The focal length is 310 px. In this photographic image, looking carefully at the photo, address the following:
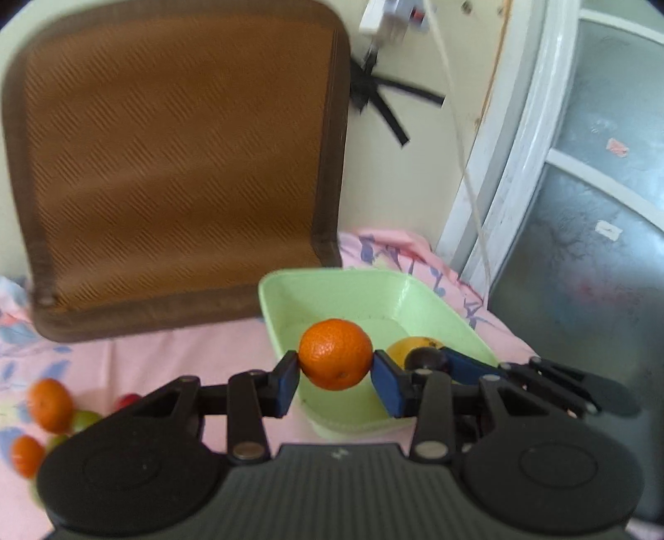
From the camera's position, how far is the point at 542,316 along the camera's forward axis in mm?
419

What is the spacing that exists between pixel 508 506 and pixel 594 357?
1.530 feet

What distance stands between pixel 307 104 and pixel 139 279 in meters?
0.261

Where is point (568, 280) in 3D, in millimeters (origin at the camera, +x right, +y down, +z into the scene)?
(344, -9, 373)

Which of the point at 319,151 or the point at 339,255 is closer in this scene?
the point at 319,151

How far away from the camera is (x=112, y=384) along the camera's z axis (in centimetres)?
18.7

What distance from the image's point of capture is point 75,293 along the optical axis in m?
0.247

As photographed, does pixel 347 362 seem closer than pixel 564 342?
Yes

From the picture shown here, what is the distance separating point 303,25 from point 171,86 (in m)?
0.145

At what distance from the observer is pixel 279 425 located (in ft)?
0.674

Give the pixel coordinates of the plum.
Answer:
(428, 358)

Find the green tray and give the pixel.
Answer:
[332, 291]

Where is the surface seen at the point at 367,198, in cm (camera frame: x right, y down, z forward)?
(3.9, -12.6, 43.0)

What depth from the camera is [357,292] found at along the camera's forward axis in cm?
32.6

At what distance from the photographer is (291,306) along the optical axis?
29.9 centimetres

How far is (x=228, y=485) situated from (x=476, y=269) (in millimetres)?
531

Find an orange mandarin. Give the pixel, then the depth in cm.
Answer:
[335, 354], 13.8 cm

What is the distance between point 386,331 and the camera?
1.065ft

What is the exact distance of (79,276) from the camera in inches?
9.99

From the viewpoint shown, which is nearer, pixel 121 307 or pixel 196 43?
pixel 196 43
